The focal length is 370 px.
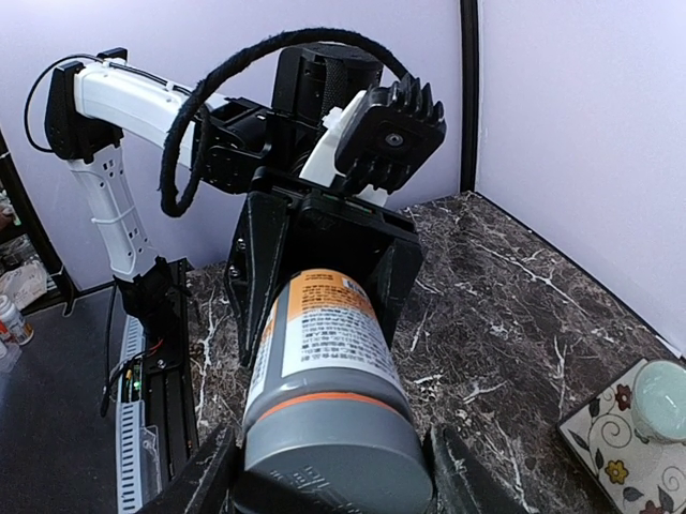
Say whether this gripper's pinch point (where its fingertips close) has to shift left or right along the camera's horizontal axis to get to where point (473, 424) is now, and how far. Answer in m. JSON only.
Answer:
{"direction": "right", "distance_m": 0.173}

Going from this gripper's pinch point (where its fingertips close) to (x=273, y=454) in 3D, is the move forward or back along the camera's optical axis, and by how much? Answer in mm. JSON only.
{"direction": "back", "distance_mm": 23}

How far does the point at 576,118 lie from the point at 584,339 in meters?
0.39

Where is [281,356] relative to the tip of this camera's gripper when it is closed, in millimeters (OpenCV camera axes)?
(-16, -23, 12)

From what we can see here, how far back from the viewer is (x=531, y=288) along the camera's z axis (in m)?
0.57

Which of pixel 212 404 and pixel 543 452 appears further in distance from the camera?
pixel 212 404

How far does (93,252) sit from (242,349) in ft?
2.35

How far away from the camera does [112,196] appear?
40.9cm

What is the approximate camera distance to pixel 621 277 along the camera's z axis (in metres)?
0.52

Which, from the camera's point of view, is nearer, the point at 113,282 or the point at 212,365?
the point at 212,365

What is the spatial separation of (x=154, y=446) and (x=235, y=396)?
5.35 inches

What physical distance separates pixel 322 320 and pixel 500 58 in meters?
0.79

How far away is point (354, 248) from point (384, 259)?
0.060ft

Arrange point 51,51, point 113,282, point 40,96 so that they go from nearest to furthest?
point 51,51 → point 40,96 → point 113,282

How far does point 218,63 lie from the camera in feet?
1.91

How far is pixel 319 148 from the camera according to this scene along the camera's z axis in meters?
0.19

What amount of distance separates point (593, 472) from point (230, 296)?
16.93 inches

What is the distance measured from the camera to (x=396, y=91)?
0.13 metres

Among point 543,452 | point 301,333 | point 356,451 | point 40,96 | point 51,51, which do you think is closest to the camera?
point 356,451

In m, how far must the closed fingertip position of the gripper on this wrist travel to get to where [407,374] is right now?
0.41

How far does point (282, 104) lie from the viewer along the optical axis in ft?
0.81

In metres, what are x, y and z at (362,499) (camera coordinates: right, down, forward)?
(0.007, 0.058, 0.075)

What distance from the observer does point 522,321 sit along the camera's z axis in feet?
1.70

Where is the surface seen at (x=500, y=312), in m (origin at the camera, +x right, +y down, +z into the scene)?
(0.268, 0.087, 0.544)

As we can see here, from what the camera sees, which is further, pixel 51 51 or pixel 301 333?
pixel 51 51

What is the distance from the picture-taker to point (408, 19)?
0.65 meters

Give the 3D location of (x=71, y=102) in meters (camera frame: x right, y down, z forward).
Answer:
(-0.281, -0.167, 0.301)
